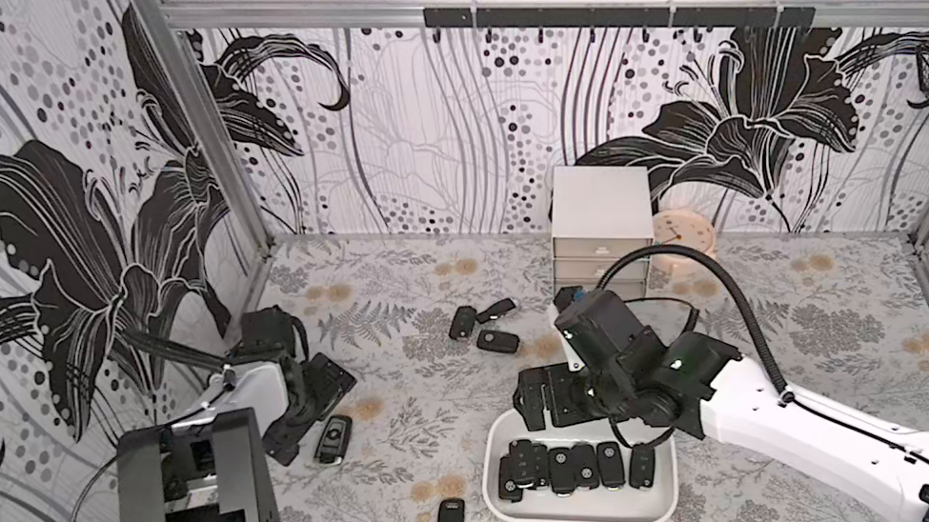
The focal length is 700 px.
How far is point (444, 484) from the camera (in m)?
0.943
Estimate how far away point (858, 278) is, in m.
1.173
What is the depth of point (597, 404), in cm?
69.8
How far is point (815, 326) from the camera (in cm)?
111.3
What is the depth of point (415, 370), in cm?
106.2
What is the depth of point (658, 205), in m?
1.225
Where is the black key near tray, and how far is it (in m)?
(515, 466), 0.932 m
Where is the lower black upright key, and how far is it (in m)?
(452, 512), 0.904 m
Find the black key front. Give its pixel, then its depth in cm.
(562, 463), 94.2 cm
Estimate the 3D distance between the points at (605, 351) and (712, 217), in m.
0.676
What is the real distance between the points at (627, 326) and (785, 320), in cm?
56.5
